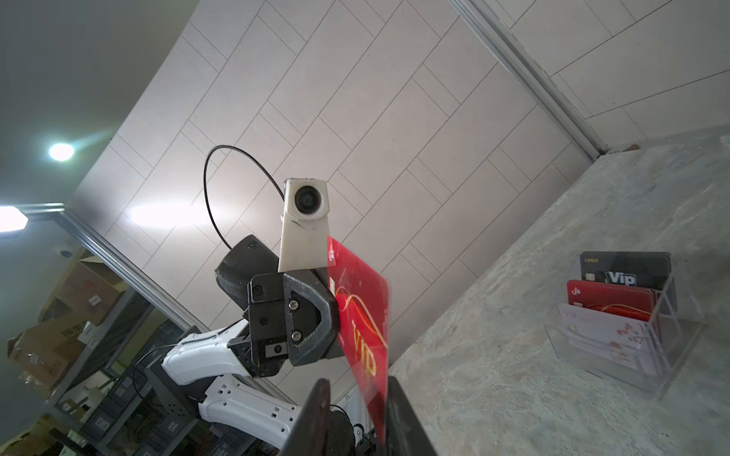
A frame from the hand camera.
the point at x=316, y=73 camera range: 63.4 centimeters
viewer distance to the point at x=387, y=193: 67.5 centimeters
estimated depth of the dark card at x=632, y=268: 28.4 centimeters
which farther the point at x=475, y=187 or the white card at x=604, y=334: The point at x=475, y=187
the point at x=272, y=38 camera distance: 62.7 centimeters
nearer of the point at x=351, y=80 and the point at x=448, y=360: The point at x=448, y=360
